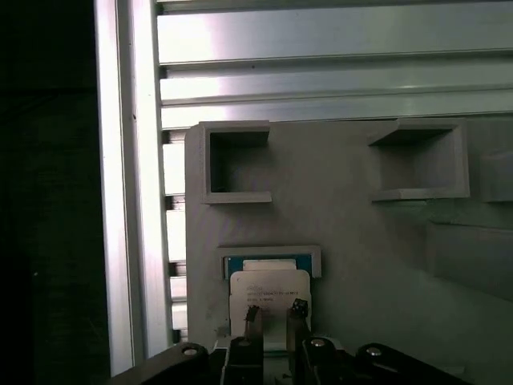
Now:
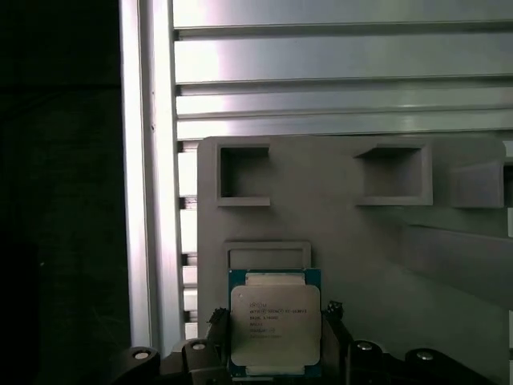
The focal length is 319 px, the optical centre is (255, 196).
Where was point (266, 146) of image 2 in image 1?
[264, 130]
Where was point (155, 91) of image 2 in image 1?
[135, 75]
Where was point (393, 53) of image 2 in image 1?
[409, 25]
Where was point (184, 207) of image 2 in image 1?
[172, 207]
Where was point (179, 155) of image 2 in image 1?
[164, 146]
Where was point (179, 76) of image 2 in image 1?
[162, 56]
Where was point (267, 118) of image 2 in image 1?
[265, 102]
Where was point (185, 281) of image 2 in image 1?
[174, 295]
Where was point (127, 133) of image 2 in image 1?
[103, 122]
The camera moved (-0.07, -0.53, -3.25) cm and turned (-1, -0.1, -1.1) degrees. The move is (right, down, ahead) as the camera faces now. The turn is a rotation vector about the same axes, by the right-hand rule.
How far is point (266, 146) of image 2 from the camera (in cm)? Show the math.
Match in image 1: (264, 130)
Lens distortion: small
With the camera's turn undone = (264, 130) rotated by (1, 0.1, 1.1) degrees = (266, 124)
Shift in y = 124 - 146 = -22 px
Pixels from centre = 124 - 196 = -72 px
Depth = (focal length · move down - pixels from centre · move ahead) / shift = (319 · (-0.53) - (-72) · (-3.25)) / (-22) = (-169.07 - 234) / (-22) = -403.07 / (-22) = 18.3 cm
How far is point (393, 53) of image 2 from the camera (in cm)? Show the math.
Match in image 1: (409, 25)
Lens distortion: small
With the camera's turn undone = (409, 25) rotated by (1, 0.1, 1.1) degrees = (415, 21)
Shift in y = 21 - 53 = -32 px
Pixels from centre = 21 - 196 = -175 px
Depth = (focal length · move down - pixels from centre · move ahead) / shift = (319 · (-0.53) - (-175) · (-3.25)) / (-32) = (-169.07 - 568.75) / (-32) = -737.82 / (-32) = 23.1 cm
